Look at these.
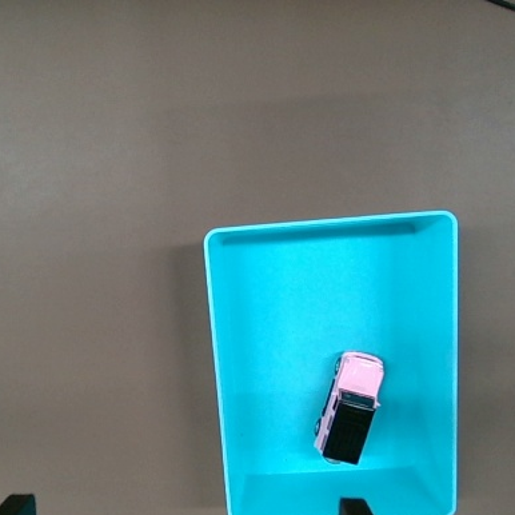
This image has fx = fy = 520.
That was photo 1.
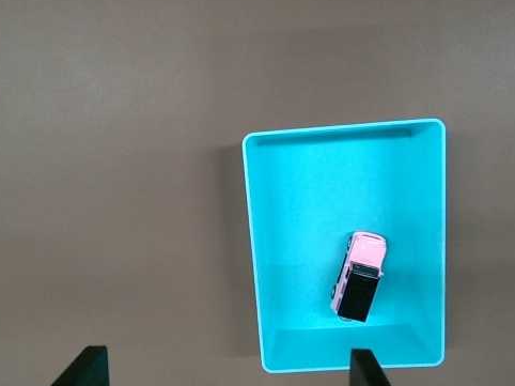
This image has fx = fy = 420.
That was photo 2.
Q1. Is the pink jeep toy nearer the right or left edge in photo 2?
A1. right

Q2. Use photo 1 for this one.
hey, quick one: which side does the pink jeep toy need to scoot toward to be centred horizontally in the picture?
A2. left

